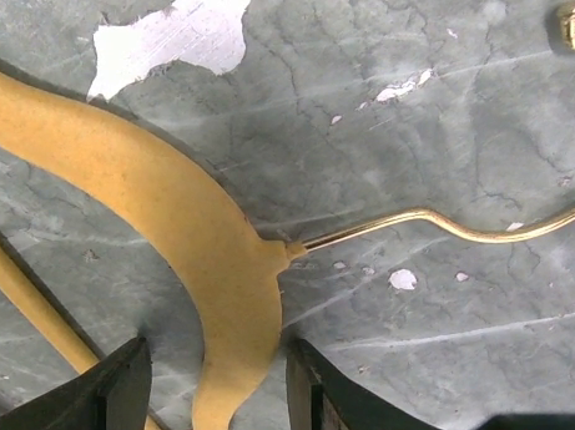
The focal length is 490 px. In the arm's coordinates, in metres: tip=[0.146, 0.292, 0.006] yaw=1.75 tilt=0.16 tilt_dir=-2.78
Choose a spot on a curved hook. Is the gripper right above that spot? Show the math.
Curved hook: pixel (570, 14)
Spot straight below the gripper: (227, 341)
Offset right in the image ≈ 0.064 m
Offset up in the image ≈ 0.090 m
Image right, in the arm's axes = (cos(yaw), sin(yaw)) = (cos(1.75), sin(1.75)) = (-0.178, 0.984)
Image up, in the arm's axes = (-sin(yaw), cos(yaw)) = (-0.984, -0.178)
Move = offset right × image right + offset up × image up = 0.064 × (-0.178, 0.984) + 0.090 × (-0.984, -0.178) = (-0.100, 0.047) m
New position = tip + move = (0.146, 0.292) + (-0.100, 0.047) = (0.046, 0.339) m
Distance to move = √((-0.100)² + 0.047²) = 0.110 m
Lined up (within 0.02 m)? 0.110 ≥ 0.02, so no
